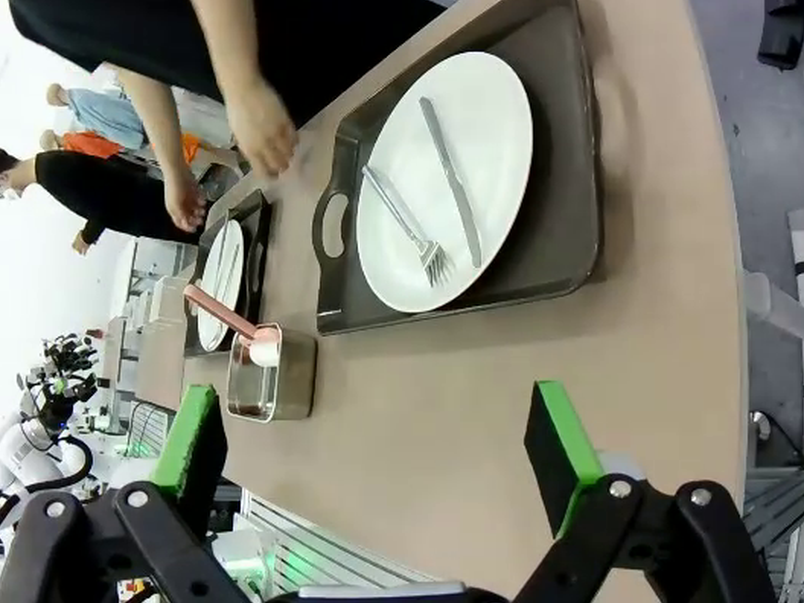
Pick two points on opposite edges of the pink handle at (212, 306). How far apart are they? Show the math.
Real size ≈ 11.0 cm
Edge pixels: (185, 288), (254, 335)
Apparent size = √((254 − 185)² + (335 − 288)²) = 83 px
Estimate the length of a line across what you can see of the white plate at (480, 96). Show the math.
Real size ≈ 25.4 cm
Edge pixels: (402, 309), (487, 53)
Apparent size = √((487 − 402)² + (309 − 53)²) = 270 px
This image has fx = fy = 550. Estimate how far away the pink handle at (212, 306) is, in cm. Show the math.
Depth = focal length × real size / apparent size = 550 × 11.0 / 83 = 72.9 cm
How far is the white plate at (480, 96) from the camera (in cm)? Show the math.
Depth = focal length × real size / apparent size = 550 × 25.4 / 270 = 51.7 cm
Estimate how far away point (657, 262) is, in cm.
33.2
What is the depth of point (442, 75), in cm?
54.9
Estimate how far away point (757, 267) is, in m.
1.039
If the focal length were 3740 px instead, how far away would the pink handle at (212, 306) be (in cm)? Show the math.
Depth = focal length × real size / apparent size = 3740 × 11.0 / 83 = 495.7 cm
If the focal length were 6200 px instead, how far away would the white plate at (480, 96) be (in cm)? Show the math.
Depth = focal length × real size / apparent size = 6200 × 25.4 / 270 = 583.3 cm
